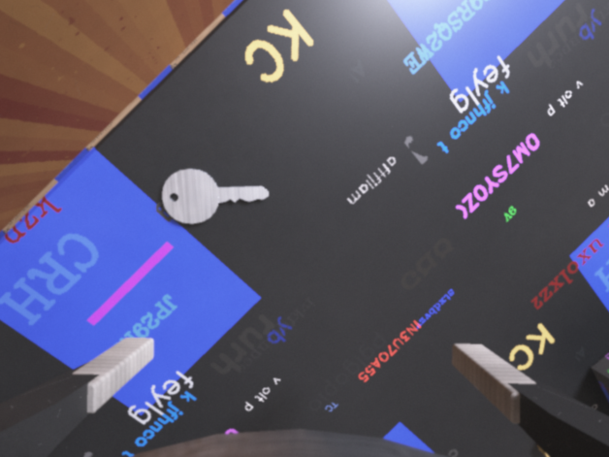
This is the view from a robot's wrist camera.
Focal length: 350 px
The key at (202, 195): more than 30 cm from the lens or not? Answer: Nope
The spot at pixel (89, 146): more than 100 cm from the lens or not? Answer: Nope
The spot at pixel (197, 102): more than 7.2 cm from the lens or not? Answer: Yep
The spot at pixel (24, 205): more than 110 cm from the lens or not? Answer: Nope
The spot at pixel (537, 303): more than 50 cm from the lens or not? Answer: Nope
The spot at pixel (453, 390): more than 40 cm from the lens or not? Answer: Nope
